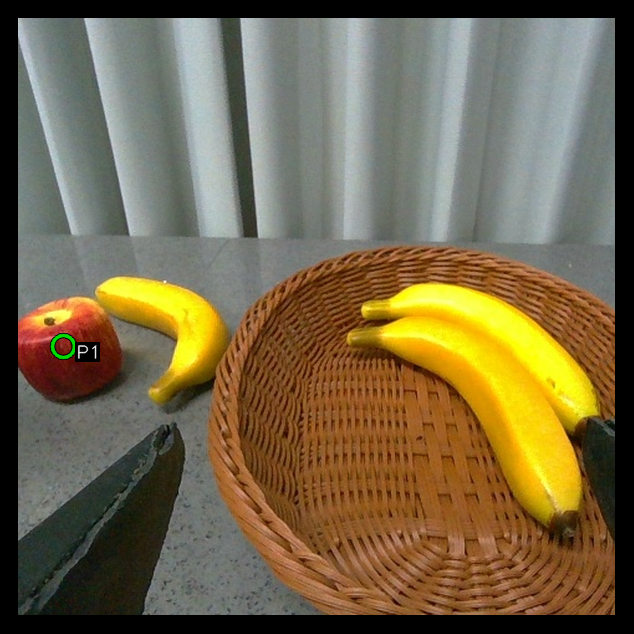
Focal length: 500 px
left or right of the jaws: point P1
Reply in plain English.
I'd say left.
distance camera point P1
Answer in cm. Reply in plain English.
Roughly 33.0 centimeters.
